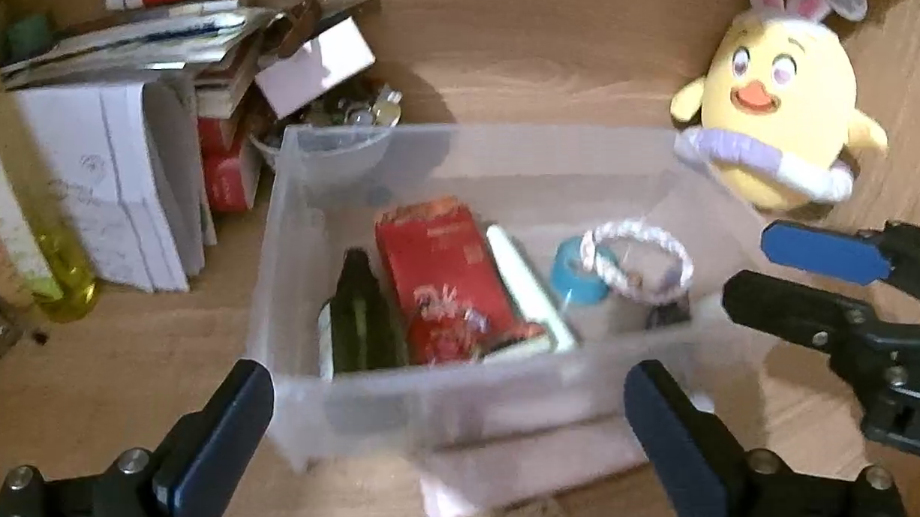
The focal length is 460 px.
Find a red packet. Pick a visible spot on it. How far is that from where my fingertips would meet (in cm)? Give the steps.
Where the fingertips would meet: pixel (447, 357), depth: about 13.1 cm
Red packet: pixel (455, 307), depth: about 23.7 cm
Forward = object depth - fingertip depth = 23.7 - 13.1 = 10.6 cm
Right of the fingertips: about 0.4 cm
Down from the fingertips: about 0.1 cm
Straight-line distance = sqrt(forward^2 + right^2 + down^2) = sqrt(10.6^2 + 0.4^2 + 0.1^2) = 10.6 cm
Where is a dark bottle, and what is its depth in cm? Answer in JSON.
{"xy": [359, 341], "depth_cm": 19.7}
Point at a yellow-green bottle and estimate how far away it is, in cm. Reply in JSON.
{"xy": [55, 276], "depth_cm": 19.5}
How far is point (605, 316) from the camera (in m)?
0.257
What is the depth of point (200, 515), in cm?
6.4
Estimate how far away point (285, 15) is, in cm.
29.0
